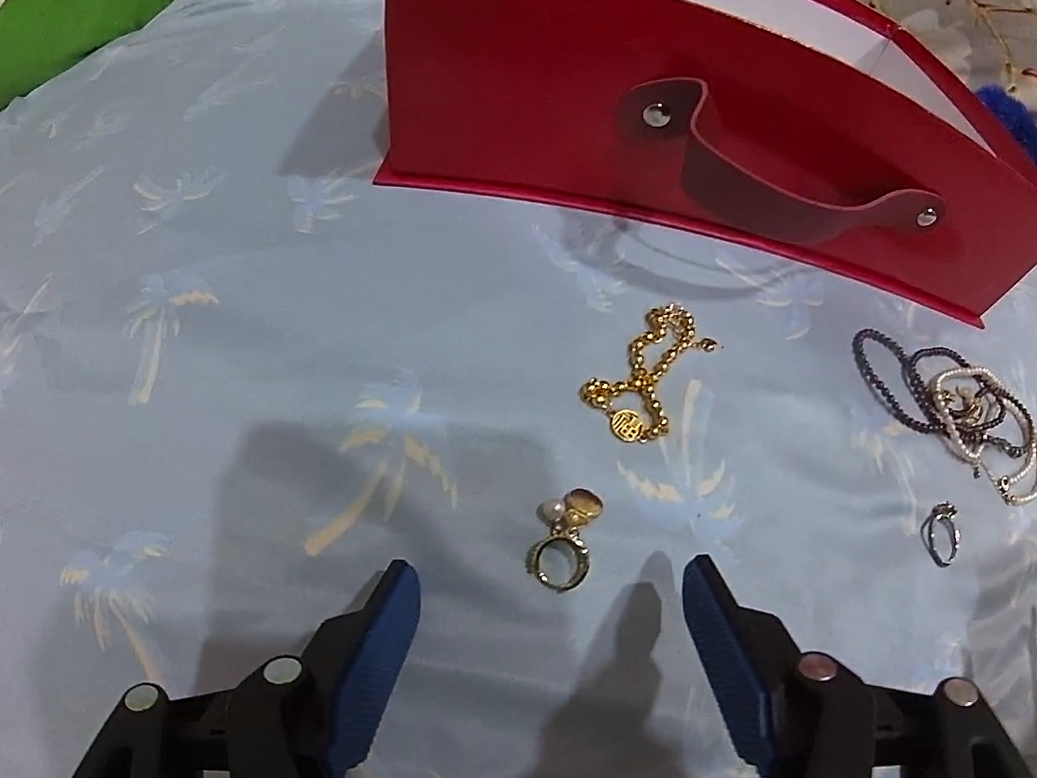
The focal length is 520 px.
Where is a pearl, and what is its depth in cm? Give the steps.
Location: (560, 547)
Edges: (551, 591), (573, 490)
Apparent span = sqrt((573 - 551)^2 + (591 - 490)^2) = 103 px
True span ≈ 2.8 cm
Distance = focal length * true span / apparent span = 520 * 2.8 / 103 = 14.1 cm
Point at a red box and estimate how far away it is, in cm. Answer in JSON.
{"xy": [592, 80], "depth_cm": 14.5}
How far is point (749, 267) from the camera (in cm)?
19.5
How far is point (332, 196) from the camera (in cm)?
17.6
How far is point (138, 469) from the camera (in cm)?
11.9
